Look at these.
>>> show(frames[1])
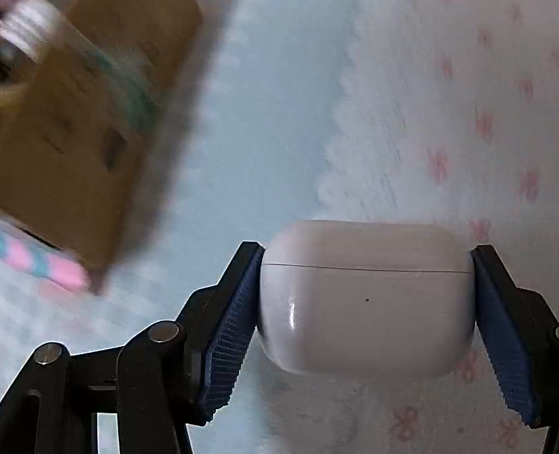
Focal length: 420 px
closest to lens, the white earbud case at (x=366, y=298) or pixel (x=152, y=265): The white earbud case at (x=366, y=298).
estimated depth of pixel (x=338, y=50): 22 centimeters.
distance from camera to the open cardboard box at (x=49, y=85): 14 centimeters.
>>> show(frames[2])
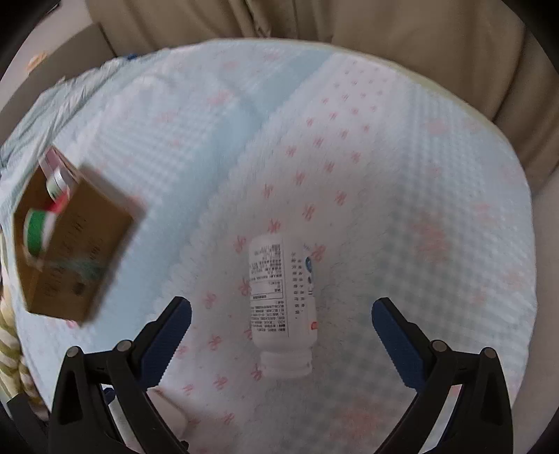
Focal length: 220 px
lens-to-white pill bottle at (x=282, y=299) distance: 13 centimeters.
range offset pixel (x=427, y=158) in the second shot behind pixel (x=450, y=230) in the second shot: 3 centimeters.
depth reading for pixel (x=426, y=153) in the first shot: 19 centimeters.
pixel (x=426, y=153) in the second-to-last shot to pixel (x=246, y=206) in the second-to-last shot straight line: 9 centimeters.
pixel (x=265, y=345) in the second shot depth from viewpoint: 13 centimeters.
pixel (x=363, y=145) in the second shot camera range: 22 centimeters.
